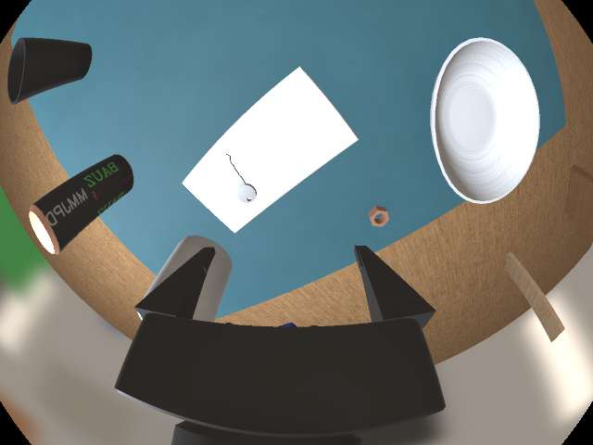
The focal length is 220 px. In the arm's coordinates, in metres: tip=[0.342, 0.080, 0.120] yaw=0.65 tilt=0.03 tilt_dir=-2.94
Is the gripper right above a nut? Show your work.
Nut: at (380, 220)
Where the gripper would land: (290, 193)
Error right in the image ≈ 0.096 m
Error up in the image ≈ -0.029 m
Image right, in the arm's axes = (cos(yaw), sin(yaw)) = (cos(0.65), sin(0.65)) = (0.796, 0.605)
Image up, in the arm's axes = (-sin(yaw), cos(yaw)) = (-0.605, 0.796)
Move = error right · image right + error up · image up = 0.096 · (0.796, 0.605) + (-0.029) · (-0.605, 0.796) = (0.094, 0.035) m
Goal = tip + move = (0.342, 0.080) + (0.094, 0.035) = (0.436, 0.115) m
Length of the move = √(0.094² + 0.035²) = 0.100 m
Lined up (within 0.02 m)? 0.100 ≥ 0.02, so no
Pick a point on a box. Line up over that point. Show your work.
Box: at (271, 149)
Where the gripper would land: (290, 193)
Error right in the image ≈ -0.013 m
Error up in the image ≈ 0.051 m
Image right, in the arm's axes = (cos(yaw), sin(yaw)) = (cos(0.65), sin(0.65)) = (0.796, 0.605)
Image up, in the arm's axes = (-sin(yaw), cos(yaw)) = (-0.605, 0.796)
Move = error right · image right + error up · image up = -0.013 · (0.796, 0.605) + 0.051 · (-0.605, 0.796) = (-0.041, 0.033) m
Goal = tip + move = (0.342, 0.080) + (-0.041, 0.033) = (0.301, 0.113) m
Length of the move = √((-0.041)² + 0.033²) = 0.053 m
Lined up before moving (within 0.02 m)? 0.053 ≥ 0.02, so no
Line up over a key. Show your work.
Key: at (240, 182)
Where the gripper would land: (290, 193)
Error right in the image ≈ -0.042 m
Error up in the image ≈ 0.024 m
Image right, in the arm's axes = (cos(yaw), sin(yaw)) = (cos(0.65), sin(0.65)) = (0.796, 0.605)
Image up, in the arm's axes = (-sin(yaw), cos(yaw)) = (-0.605, 0.796)
Move = error right · image right + error up · image up = -0.042 · (0.796, 0.605) + 0.024 · (-0.605, 0.796) = (-0.048, -0.006) m
Goal = tip + move = (0.342, 0.080) + (-0.048, -0.006) = (0.294, 0.074) m
Length of the move = √((-0.048)² + (-0.006)²) = 0.048 m
Lined up before moving (within 0.02 m)? 0.048 ≥ 0.02, so no
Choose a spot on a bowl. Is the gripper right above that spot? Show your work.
Bowl: at (484, 120)
Where the gripper would land: (290, 193)
Error right in the image ≈ 0.209 m
Error up in the image ≈ 0.097 m
Image right, in the arm's axes = (cos(yaw), sin(yaw)) = (cos(0.65), sin(0.65)) = (0.796, 0.605)
Image up, in the arm's axes = (-sin(yaw), cos(yaw)) = (-0.605, 0.796)
Move = error right · image right + error up · image up = 0.209 · (0.796, 0.605) + 0.097 · (-0.605, 0.796) = (0.108, 0.204) m
Goal = tip + move = (0.342, 0.080) + (0.108, 0.204) = (0.450, 0.284) m
Length of the move = √(0.108² + 0.204²) = 0.231 m
Lined up (within 0.02 m)? 0.231 ≥ 0.02, so no
